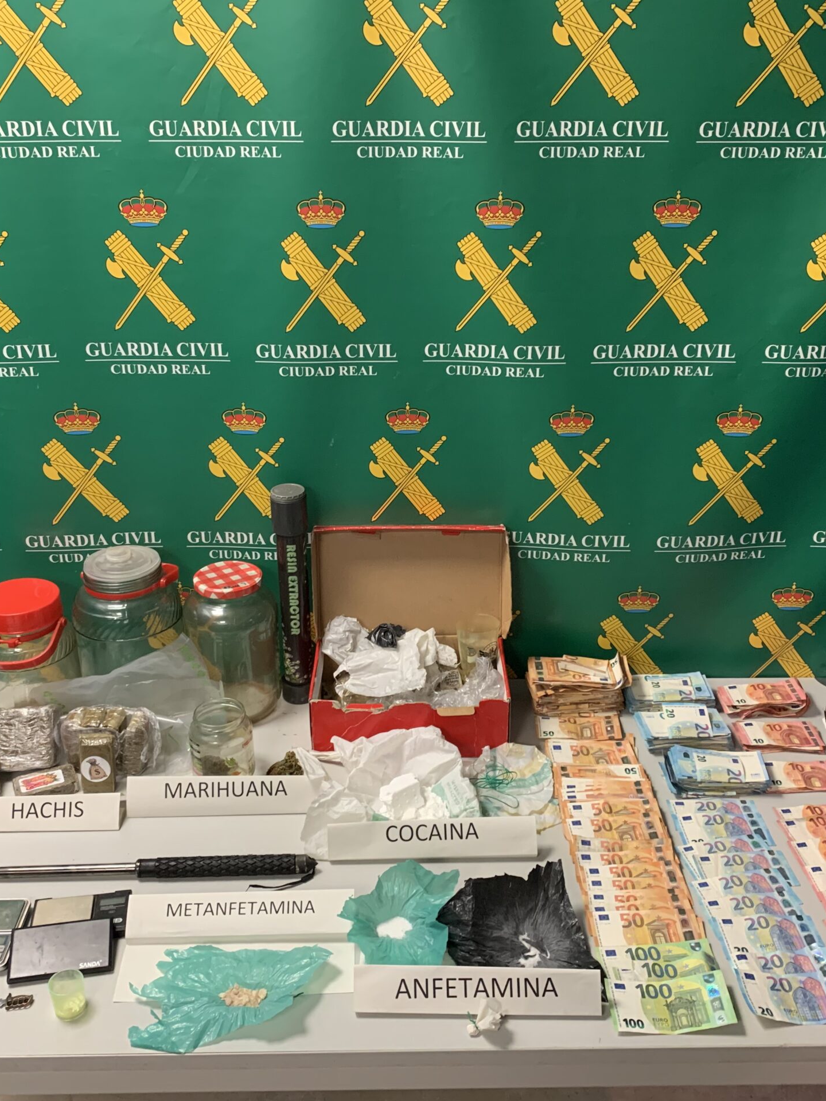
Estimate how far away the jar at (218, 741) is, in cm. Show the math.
Endpoints: (221, 698), (221, 775)
Physical span ≈ 12.4 cm
Span in pixels = 775 − 698 = 77 px
Focal length ≈ 1100 px
Distance = focal length × physical span / span in pixels = 1100 × 12.4 / 77 = 177.1 cm
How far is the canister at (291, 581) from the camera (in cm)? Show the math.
Endpoints: (287, 483), (302, 704)
Physical span ≈ 38.0 cm
Span in pixels = √((302 − 287)² + (704 − 483)²) = 222 px
Distance = focal length × physical span / span in pixels = 1100 × 38.0 / 222 = 188.3 cm
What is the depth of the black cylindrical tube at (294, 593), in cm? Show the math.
Endpoints: (287, 483), (301, 704)
Physical span ≈ 38.1 cm
Span in pixels = √((301 − 287)² + (704 − 483)²) = 221 px
Distance = focal length × physical span / span in pixels = 1100 × 38.1 / 221 = 189.6 cm
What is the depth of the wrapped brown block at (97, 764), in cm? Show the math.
Endpoints: (97, 728), (97, 793)
Physical span ≈ 10.3 cm
Span in pixels = 793 − 728 = 65 px
Distance = focal length × physical span / span in pixels = 1100 × 10.3 / 65 = 174.3 cm
